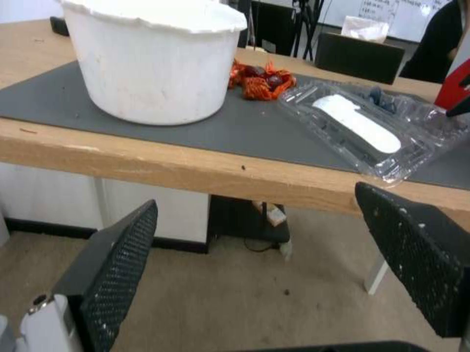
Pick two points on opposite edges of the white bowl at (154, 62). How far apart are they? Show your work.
Real span ≈ 17.6 cm
Edge pixels: (78, 62), (232, 62)
Span in the image = 232 − 78 = 154 px
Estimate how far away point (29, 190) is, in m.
1.038
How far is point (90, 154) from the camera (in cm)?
22.7
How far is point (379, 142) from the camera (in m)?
0.281
